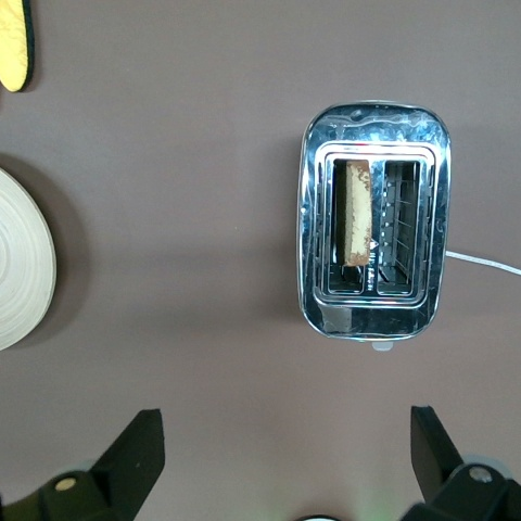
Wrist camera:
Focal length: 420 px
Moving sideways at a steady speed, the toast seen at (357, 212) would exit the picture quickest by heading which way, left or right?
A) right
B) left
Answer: A) right
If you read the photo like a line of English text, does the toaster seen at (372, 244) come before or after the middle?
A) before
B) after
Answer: B) after
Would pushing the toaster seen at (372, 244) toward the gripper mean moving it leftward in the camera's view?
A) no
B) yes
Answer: B) yes
